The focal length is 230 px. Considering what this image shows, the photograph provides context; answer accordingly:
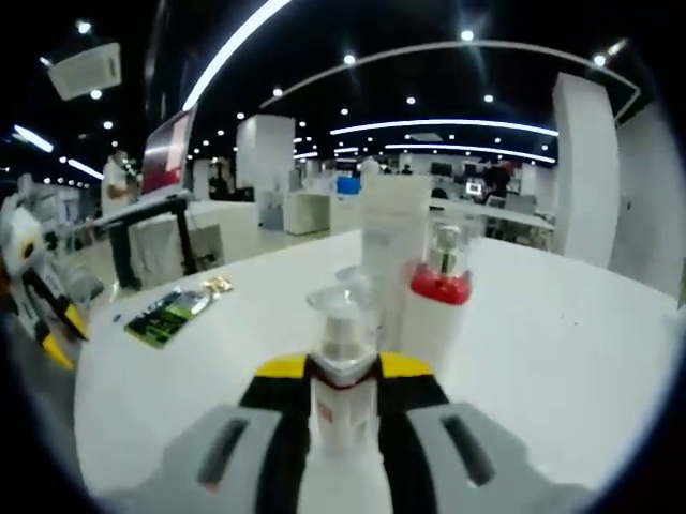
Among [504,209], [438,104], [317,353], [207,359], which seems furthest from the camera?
[438,104]

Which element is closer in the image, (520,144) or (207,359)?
(207,359)

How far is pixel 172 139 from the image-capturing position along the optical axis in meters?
0.418

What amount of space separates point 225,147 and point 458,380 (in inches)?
259.90

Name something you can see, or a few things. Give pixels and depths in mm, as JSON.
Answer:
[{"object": "red-collared bottle", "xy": [437, 306], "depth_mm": 115}, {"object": "upright bottle", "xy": [343, 364], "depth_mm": 87}]

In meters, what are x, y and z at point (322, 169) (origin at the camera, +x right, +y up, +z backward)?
(-0.562, 2.261, -5.601)

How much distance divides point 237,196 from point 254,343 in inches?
182.33

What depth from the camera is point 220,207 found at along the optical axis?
176.7cm

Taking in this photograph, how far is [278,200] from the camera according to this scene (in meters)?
4.018

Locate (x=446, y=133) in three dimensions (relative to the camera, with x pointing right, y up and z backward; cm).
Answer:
(268.5, 319.4, -478.9)

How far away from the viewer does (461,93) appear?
272.5 cm

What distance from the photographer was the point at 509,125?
10.080ft

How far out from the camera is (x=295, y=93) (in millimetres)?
3336

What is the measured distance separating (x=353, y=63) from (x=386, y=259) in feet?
10.270

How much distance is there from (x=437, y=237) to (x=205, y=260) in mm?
2265

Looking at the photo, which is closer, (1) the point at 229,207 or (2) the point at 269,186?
(1) the point at 229,207

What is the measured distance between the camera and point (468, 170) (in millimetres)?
4038

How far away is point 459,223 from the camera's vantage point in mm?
112
